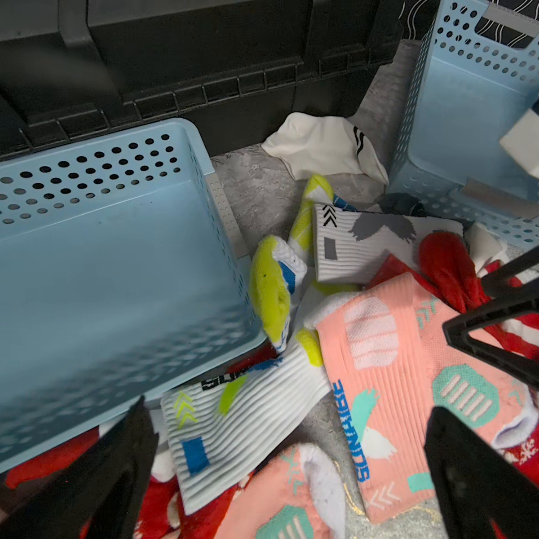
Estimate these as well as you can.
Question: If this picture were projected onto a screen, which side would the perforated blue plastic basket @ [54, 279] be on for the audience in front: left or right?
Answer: Left.

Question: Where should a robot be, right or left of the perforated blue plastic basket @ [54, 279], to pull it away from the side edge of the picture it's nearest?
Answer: Right.

